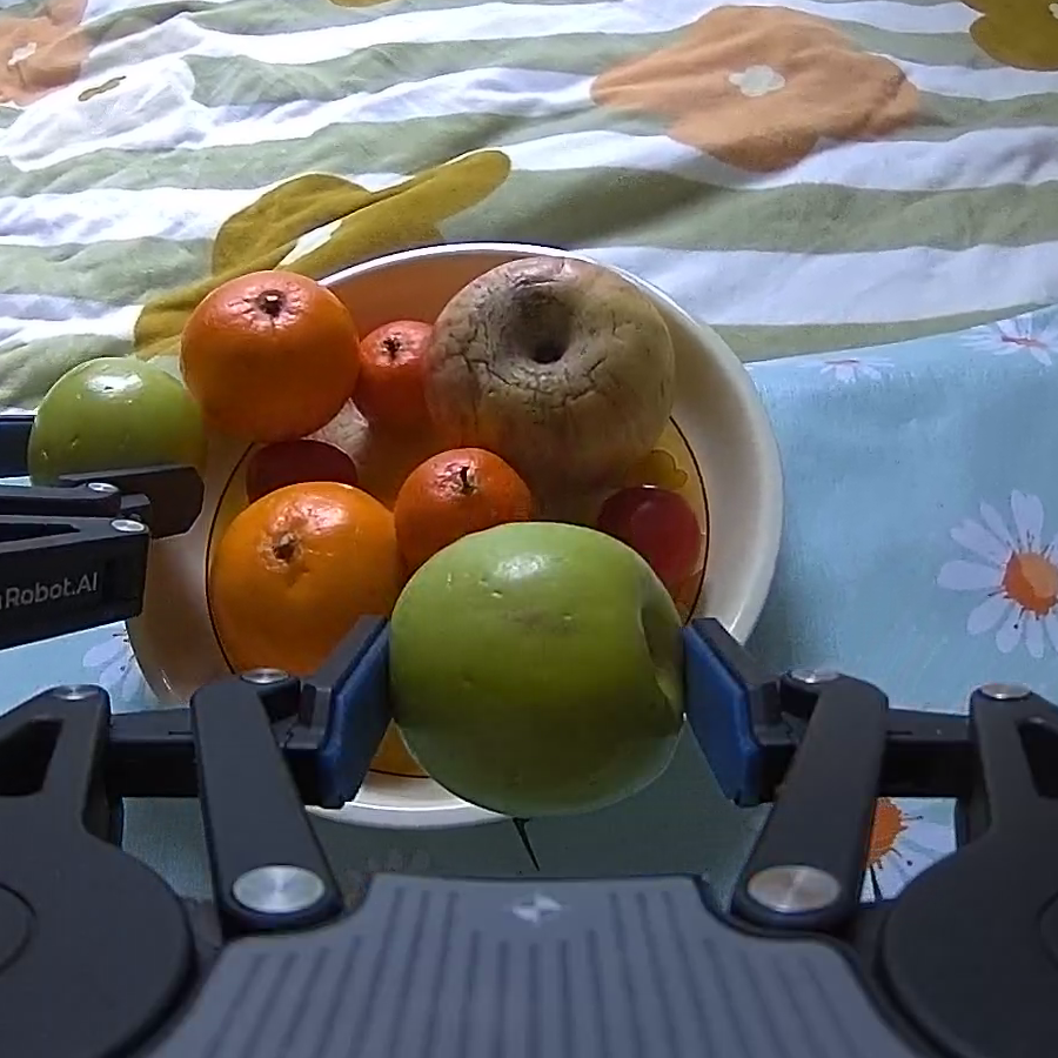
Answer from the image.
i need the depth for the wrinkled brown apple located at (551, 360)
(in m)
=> 0.244
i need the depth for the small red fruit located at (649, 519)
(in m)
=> 0.241
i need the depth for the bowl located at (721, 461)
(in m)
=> 0.258
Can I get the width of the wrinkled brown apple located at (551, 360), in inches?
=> 2.8
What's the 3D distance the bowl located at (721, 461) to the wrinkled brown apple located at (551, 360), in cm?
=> 6.0
